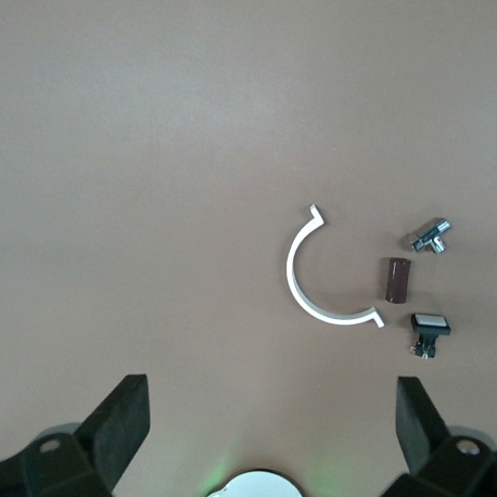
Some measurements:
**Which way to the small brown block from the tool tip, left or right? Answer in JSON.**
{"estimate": "right"}

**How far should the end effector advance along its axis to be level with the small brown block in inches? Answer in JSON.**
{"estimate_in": 16.6}

